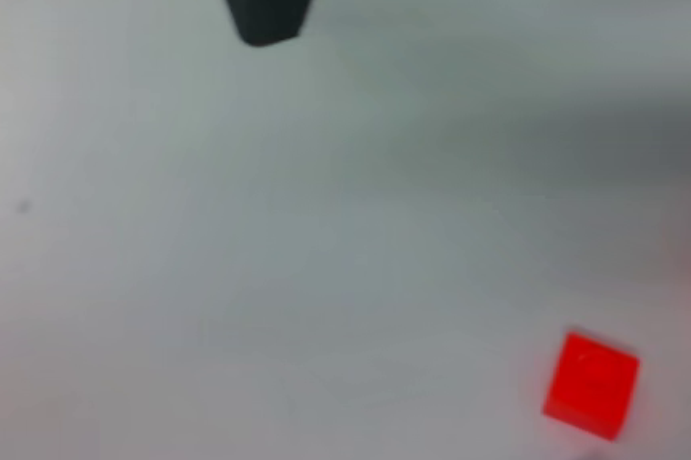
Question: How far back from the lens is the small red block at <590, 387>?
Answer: 0.195 m

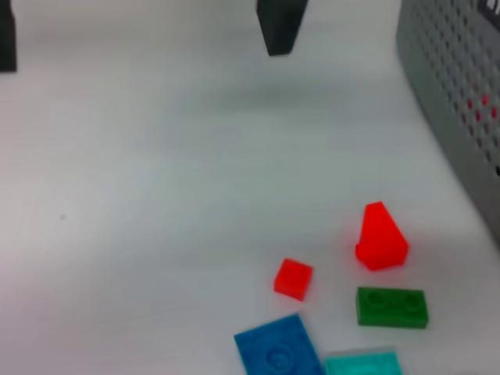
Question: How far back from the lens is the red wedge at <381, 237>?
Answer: 0.240 m

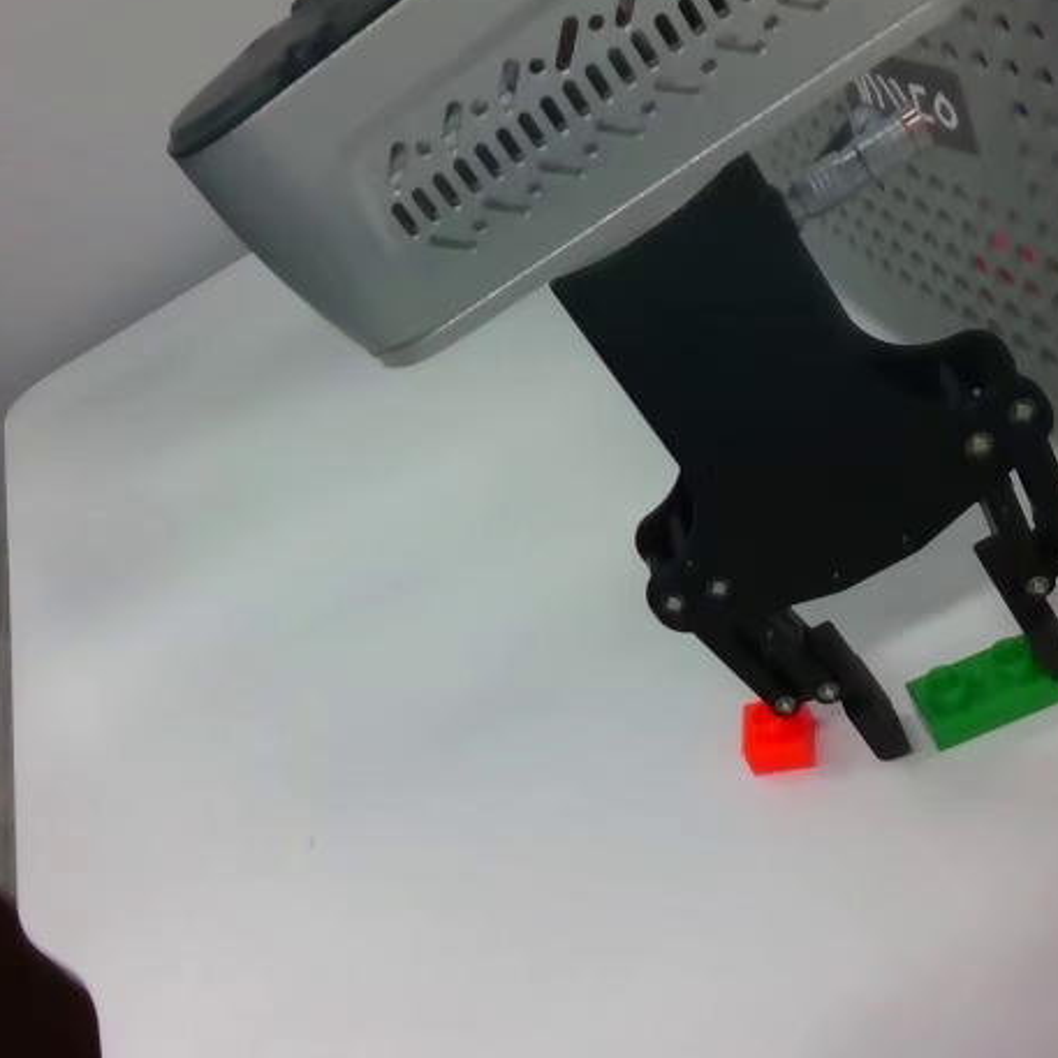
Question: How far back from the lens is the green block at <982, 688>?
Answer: 0.323 m

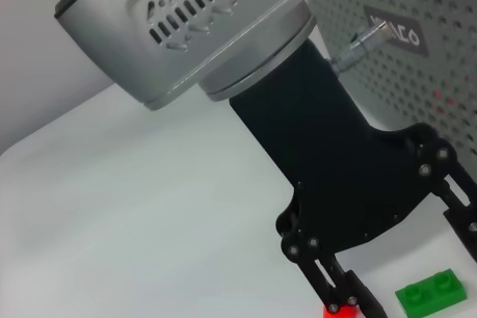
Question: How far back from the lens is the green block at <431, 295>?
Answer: 0.325 m

